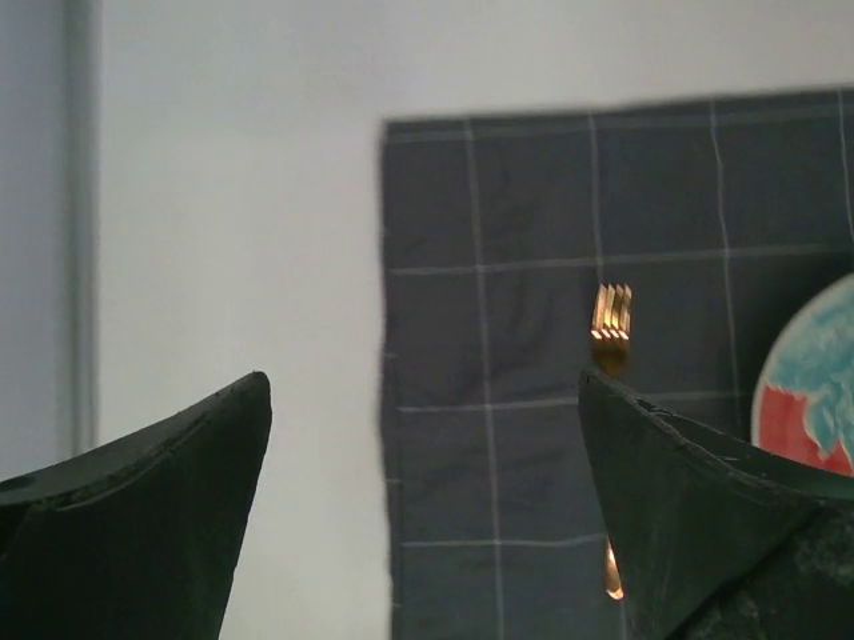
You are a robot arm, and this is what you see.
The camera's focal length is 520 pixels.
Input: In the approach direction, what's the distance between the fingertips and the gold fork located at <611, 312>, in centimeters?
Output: About 15.6 centimeters.
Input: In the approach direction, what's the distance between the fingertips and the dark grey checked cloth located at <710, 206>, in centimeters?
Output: About 21.3 centimeters.
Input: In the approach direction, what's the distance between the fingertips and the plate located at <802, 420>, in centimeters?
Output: About 8.6 centimeters.
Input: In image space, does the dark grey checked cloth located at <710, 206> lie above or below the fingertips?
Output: Above.
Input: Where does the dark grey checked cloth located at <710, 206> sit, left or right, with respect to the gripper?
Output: Right.
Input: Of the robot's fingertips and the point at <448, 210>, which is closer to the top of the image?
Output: The point at <448, 210>.
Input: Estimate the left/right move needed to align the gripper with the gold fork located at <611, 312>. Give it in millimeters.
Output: 130 millimeters right.
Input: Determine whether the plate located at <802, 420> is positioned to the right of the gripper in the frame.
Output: Yes.
